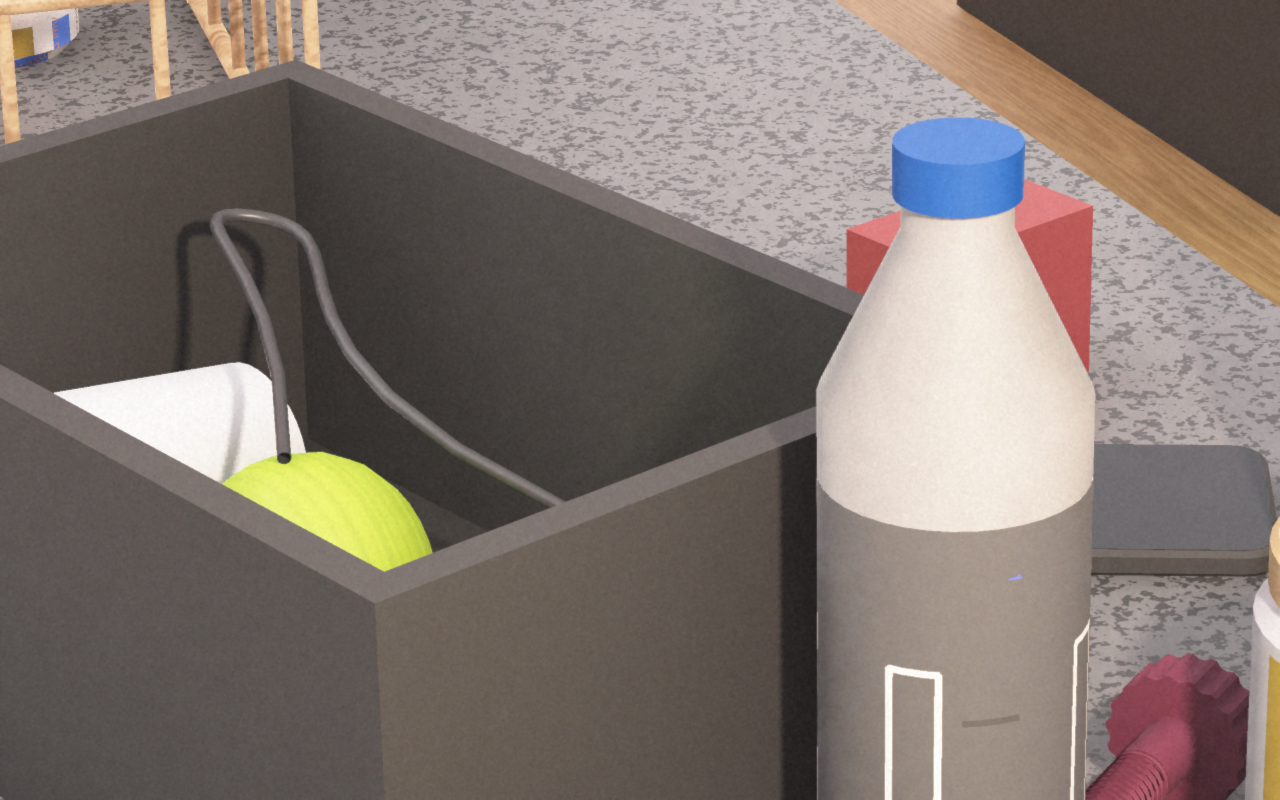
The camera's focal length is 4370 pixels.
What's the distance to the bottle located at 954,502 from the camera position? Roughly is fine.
99 cm
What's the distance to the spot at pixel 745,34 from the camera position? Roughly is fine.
167 cm
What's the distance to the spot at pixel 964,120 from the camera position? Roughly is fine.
100 cm
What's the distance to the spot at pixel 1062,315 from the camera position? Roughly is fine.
136 cm
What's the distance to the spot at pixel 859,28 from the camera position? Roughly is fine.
167 cm
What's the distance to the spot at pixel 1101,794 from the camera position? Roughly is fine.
108 cm
